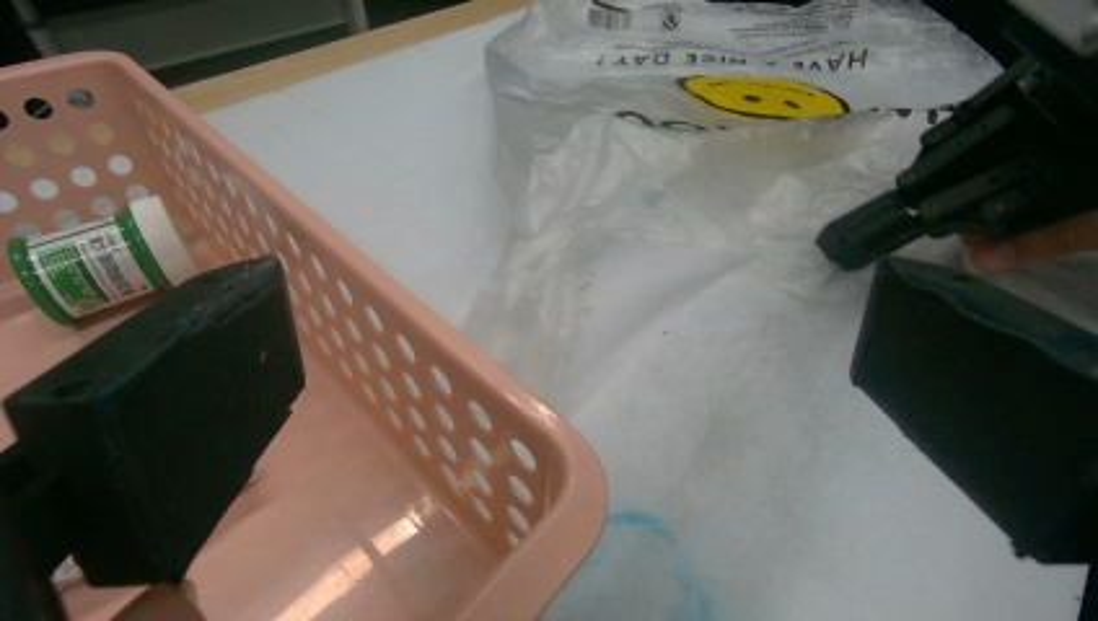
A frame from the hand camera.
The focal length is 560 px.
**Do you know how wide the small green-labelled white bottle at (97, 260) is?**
3.4 cm.

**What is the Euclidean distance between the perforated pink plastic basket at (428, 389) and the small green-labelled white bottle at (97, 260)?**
16.9 cm.

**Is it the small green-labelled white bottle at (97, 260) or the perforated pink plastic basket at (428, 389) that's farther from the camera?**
The small green-labelled white bottle.

